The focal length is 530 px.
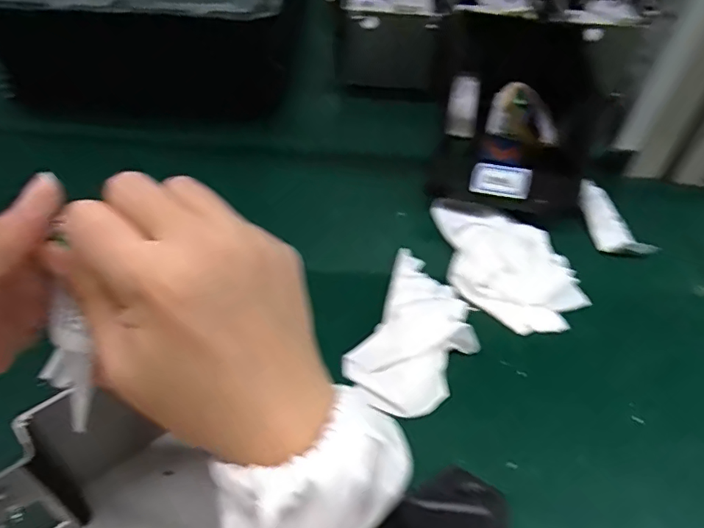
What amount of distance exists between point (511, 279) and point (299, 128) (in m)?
0.404

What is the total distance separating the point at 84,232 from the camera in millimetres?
188

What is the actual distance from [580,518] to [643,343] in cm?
17.1

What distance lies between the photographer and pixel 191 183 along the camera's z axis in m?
0.208

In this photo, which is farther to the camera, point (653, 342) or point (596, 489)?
point (653, 342)

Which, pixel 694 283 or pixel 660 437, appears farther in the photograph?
pixel 694 283

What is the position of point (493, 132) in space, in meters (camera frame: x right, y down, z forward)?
(0.174, -0.162, 0.652)

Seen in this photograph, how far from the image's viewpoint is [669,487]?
1.280ft

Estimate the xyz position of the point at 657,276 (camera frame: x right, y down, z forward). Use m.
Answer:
(0.303, 0.012, 0.527)

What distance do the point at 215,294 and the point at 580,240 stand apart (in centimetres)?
47.7

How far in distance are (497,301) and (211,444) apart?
13.93 inches

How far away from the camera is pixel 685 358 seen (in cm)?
45.8

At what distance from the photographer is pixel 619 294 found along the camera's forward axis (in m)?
0.509

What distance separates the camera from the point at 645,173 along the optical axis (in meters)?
0.631

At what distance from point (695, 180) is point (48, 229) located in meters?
0.680

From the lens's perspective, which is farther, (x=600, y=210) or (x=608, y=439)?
(x=600, y=210)

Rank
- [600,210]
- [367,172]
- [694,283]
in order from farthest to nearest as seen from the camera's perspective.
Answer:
[367,172]
[600,210]
[694,283]

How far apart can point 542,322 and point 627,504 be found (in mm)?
157

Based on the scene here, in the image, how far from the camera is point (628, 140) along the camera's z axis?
595 millimetres

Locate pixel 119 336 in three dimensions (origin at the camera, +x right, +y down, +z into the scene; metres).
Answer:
(-0.080, 0.025, 0.183)

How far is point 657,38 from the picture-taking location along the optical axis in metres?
0.531

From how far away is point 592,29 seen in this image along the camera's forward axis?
2.215 feet

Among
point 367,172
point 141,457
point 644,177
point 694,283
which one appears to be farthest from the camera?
point 367,172
